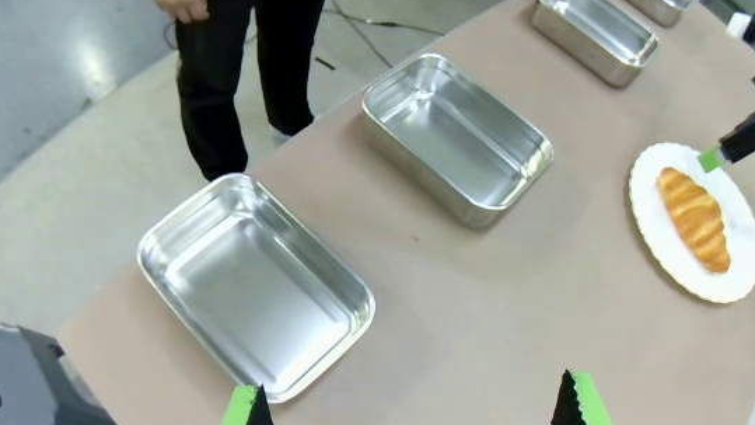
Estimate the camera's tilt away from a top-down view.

30°

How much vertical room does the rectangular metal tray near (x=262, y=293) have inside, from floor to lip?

4 cm

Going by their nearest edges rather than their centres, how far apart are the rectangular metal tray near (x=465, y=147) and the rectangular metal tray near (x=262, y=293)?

12 cm

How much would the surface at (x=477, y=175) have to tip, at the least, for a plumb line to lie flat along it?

87°

